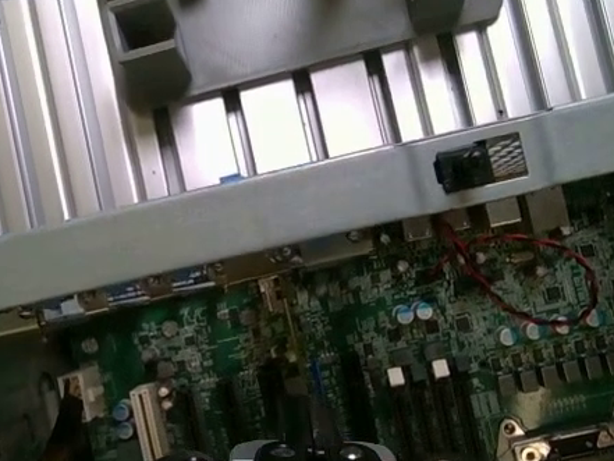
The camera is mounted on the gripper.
pixel 476,446 distance from viewpoint: 261mm
direct distance pixel 88,163–pixel 113,34: 72mm
lens-to-pixel 113,34 distance: 256mm
pixel 398,333 to pixel 163,251 dist: 173mm
pixel 599,417 camera distance: 267mm
